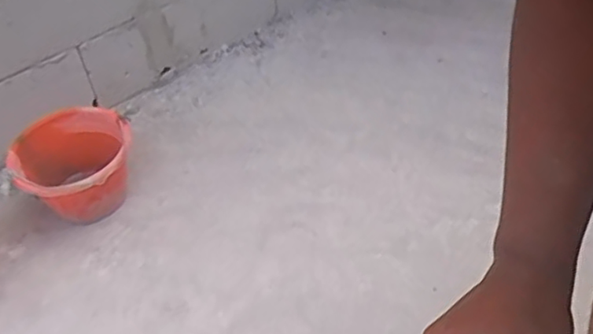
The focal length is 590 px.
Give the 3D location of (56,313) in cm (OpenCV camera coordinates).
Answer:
(-45.5, 27.6, 113.4)

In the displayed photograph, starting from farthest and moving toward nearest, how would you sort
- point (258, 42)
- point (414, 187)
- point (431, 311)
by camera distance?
point (258, 42), point (414, 187), point (431, 311)

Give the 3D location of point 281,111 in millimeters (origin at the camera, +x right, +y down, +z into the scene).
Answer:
(-39, -142, 1507)

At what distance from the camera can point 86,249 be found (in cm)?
123.2

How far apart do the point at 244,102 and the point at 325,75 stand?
231 millimetres

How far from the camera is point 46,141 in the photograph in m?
1.261

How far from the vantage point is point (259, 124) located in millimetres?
1479

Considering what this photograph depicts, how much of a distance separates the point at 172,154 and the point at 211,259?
13.08 inches

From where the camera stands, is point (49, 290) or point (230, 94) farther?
point (230, 94)

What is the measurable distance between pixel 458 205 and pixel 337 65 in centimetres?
55.1

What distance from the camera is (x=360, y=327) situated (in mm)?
1086

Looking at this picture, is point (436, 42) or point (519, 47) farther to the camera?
point (436, 42)

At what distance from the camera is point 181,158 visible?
4.633ft

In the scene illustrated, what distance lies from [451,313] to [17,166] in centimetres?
108.7

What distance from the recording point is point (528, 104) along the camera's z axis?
1.348 feet

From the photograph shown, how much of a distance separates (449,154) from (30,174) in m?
0.928

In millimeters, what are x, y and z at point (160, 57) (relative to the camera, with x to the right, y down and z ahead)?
(-348, -278, 1508)

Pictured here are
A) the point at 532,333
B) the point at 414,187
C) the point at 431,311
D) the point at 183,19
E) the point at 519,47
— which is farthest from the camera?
the point at 183,19

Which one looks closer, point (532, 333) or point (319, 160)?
point (532, 333)

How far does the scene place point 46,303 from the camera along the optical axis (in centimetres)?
115.0

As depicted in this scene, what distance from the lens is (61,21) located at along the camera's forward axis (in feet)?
4.225

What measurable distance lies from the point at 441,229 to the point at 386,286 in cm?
17.6

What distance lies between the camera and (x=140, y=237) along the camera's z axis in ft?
4.129
